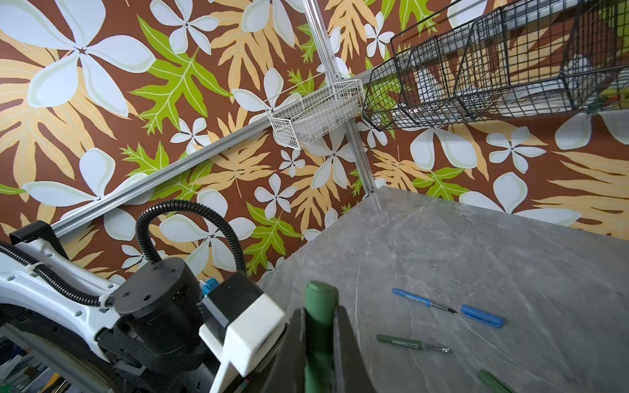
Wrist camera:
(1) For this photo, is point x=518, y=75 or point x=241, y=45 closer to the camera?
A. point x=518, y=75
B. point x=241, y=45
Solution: A.
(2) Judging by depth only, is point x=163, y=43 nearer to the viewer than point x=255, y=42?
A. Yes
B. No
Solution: A.
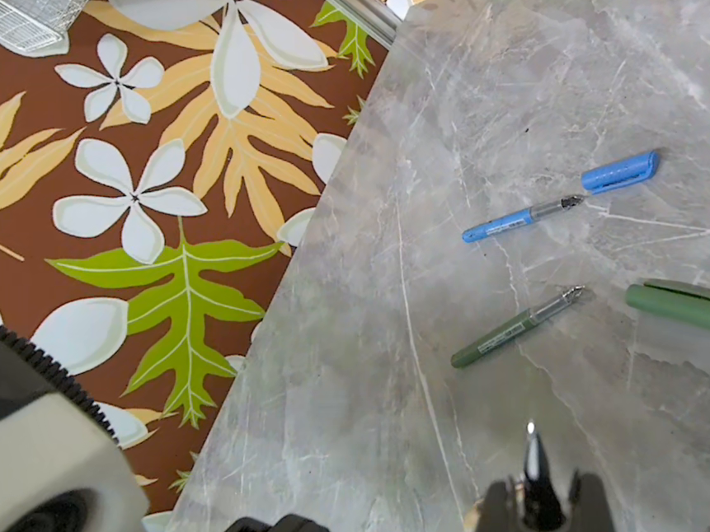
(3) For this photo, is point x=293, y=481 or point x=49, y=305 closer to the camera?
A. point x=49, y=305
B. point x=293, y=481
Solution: B.
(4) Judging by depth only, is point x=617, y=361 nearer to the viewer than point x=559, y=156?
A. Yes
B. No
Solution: A.
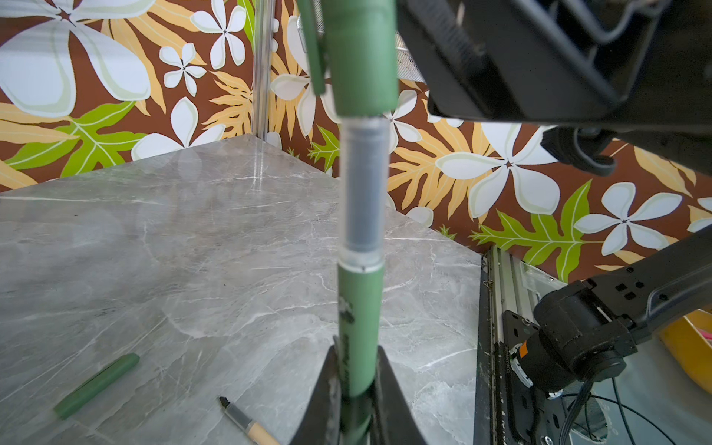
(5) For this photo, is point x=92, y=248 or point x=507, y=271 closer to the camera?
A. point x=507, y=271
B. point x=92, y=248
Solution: B.
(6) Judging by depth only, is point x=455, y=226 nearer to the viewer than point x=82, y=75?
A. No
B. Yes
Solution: A.
